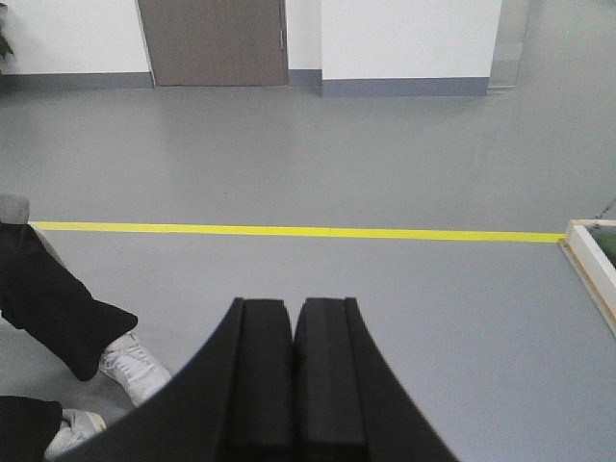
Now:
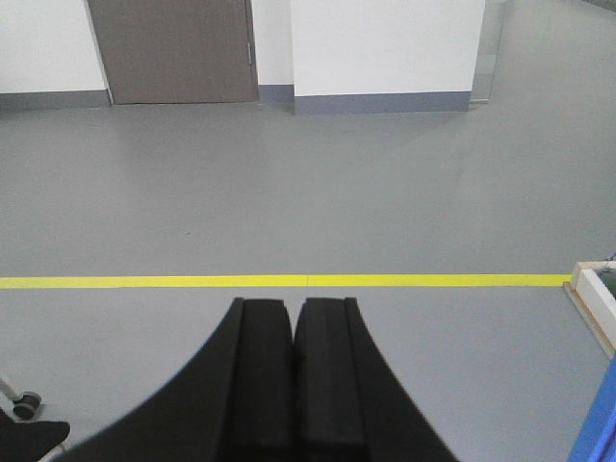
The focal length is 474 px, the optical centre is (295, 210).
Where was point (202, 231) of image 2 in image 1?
[237, 191]
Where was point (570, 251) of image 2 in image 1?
[568, 215]
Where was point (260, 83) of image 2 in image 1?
[290, 68]
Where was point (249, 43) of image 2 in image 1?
[282, 30]
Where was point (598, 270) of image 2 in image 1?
[588, 227]
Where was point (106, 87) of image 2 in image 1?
[150, 70]
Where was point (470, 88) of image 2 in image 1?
[488, 74]
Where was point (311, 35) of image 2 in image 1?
[340, 22]
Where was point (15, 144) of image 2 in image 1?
[70, 118]
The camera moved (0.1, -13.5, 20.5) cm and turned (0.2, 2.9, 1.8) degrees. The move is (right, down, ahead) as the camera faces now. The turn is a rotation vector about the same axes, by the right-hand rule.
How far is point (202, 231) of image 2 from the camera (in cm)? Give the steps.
In image 1: (237, 191)
Lens distortion: small
Without the rotation = (237, 191) rotated by (-0.2, -2.9, -1.8) degrees = (212, 195)
Disparity in y = 195 − 231 = -36 px
Pixels from centre = 195 − 210 = -15 px
Depth = (focal length × move down − pixels from centre × move ahead) ÷ disparity = (474 × (-13.5) − (-15) × 20.5) ÷ (-36) = (-6399 − (-307.5)) ÷ (-36) = -6091.5 ÷ (-36) = 169.2 cm
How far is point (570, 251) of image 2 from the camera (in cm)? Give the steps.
In image 1: (568, 215)
Lens distortion: small
Without the rotation = (568, 215) rotated by (-0.2, -2.9, -1.8) degrees = (537, 209)
Disparity in y = 209 − 251 = -42 px
Pixels from centre = 209 − 210 = -1 px
Depth = (focal length × move down − pixels from centre × move ahead) ÷ disparity = (474 × (-13.5) − (-1) × 20.5) ÷ (-42) = (-6399 − (-20.5)) ÷ (-42) = -6378.5 ÷ (-42) = 151.9 cm
